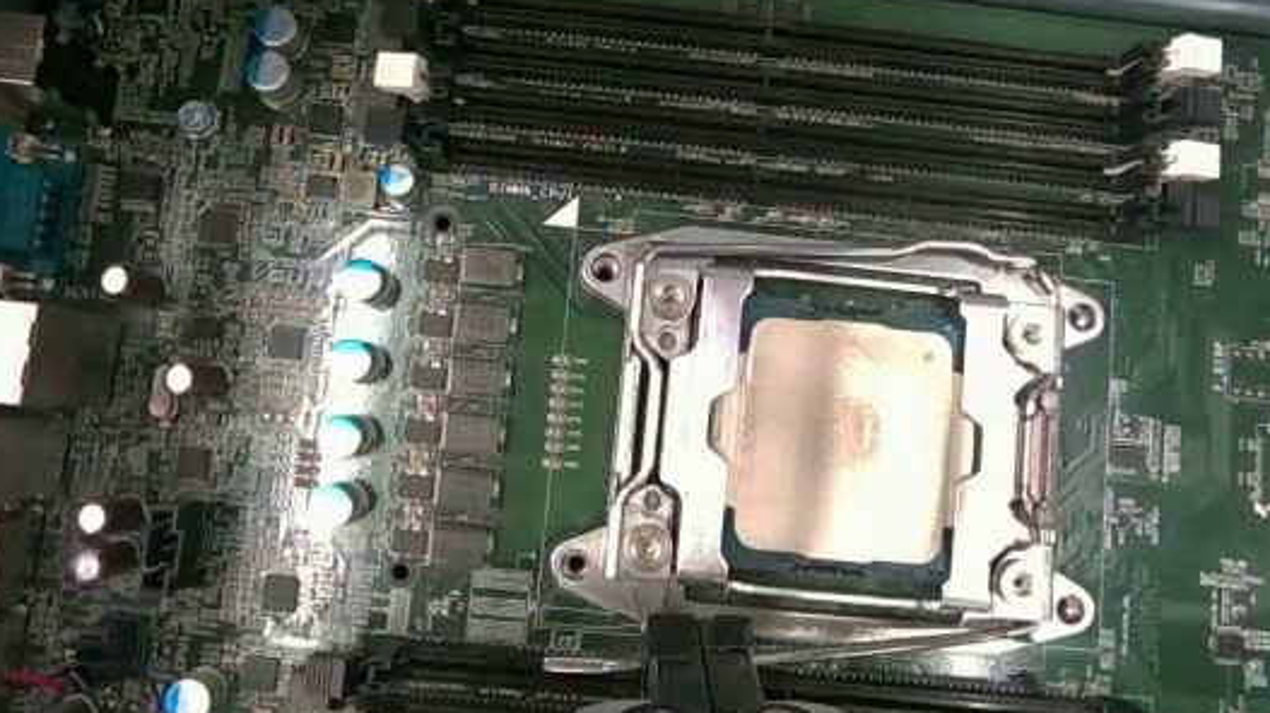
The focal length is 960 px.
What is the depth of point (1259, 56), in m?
0.197
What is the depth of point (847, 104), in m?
0.189
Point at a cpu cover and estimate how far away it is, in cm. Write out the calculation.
Location: (690, 333)
Opposite edges: (616, 436), (1058, 463)
Apparent span = sqrt((1058 - 616)^2 + (463 - 436)^2) = 443 px
True span ≈ 8.3 cm
Distance from the camera = focal length * true span / apparent span = 960 * 8.3 / 443 = 18.0 cm
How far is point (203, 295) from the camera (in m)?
0.181
